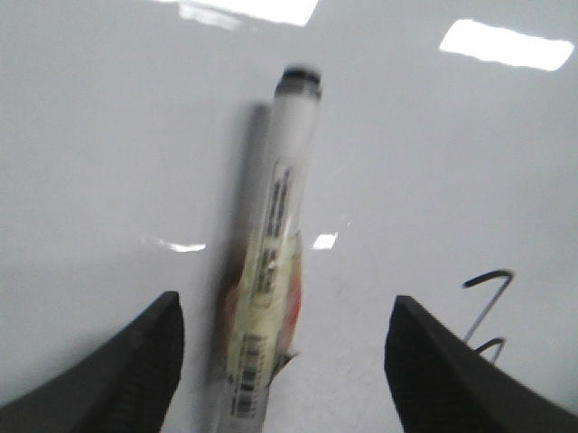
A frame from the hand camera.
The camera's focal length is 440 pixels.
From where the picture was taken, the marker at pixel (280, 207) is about 13.5 centimetres away.
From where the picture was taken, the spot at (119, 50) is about 13.1 centimetres away.
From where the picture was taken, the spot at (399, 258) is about 19.6 centimetres away.
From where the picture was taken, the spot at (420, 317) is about 10.0 centimetres away.
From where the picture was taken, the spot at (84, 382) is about 7.2 centimetres away.
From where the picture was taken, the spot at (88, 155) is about 13.1 centimetres away.
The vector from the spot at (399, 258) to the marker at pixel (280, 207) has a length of 8.3 centimetres.
